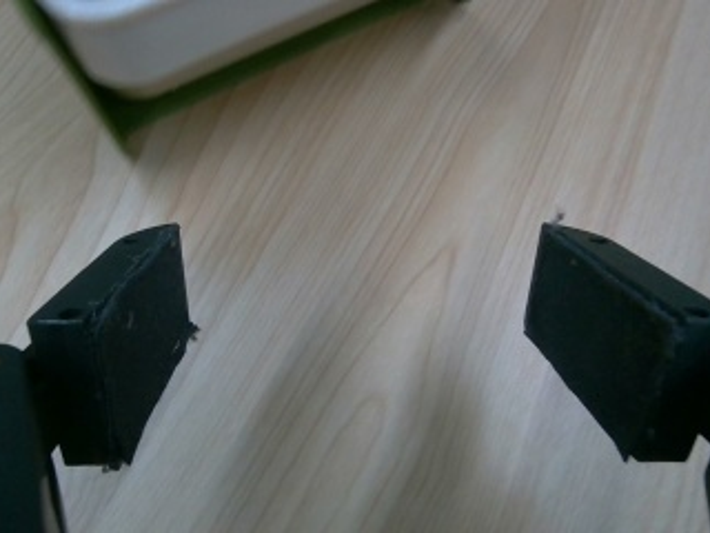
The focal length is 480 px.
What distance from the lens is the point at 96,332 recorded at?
0.07 meters

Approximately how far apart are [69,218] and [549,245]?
0.14 m

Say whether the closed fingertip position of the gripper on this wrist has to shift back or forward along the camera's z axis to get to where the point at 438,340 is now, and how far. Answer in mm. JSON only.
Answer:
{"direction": "forward", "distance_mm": 25}

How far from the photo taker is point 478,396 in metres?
0.13

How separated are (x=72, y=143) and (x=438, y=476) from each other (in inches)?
6.27

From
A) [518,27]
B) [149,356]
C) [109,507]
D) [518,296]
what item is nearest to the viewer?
[149,356]

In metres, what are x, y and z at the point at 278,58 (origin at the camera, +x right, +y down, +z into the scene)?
(-0.029, -0.077, 0.178)

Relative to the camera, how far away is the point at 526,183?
16.0 cm

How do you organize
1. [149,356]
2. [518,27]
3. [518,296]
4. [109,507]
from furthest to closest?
[518,27] > [518,296] > [109,507] > [149,356]

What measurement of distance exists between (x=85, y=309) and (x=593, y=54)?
0.19 metres

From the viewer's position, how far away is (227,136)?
16.5 centimetres

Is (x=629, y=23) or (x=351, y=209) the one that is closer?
(x=351, y=209)

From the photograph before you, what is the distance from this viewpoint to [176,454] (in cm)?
12.2

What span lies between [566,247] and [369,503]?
76 mm

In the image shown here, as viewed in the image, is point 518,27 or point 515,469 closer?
point 515,469

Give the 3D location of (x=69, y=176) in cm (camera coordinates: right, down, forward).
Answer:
(-9.7, -3.0, 15.7)

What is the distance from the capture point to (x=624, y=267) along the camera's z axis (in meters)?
0.08

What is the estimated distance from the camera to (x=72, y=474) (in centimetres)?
11.9

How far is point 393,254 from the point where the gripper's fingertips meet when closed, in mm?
37

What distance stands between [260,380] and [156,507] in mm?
40

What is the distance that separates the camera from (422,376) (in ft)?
0.43

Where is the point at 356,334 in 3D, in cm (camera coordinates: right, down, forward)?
(0.0, 1.9, 13.7)

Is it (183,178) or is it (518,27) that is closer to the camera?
(183,178)

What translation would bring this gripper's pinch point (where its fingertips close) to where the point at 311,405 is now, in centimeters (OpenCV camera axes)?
(-1.5, 3.5, 1.7)

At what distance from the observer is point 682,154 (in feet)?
0.55

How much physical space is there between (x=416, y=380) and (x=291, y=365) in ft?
0.11

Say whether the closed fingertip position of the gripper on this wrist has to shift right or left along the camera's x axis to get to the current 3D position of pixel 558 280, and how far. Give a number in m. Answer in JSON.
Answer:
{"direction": "right", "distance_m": 0.036}
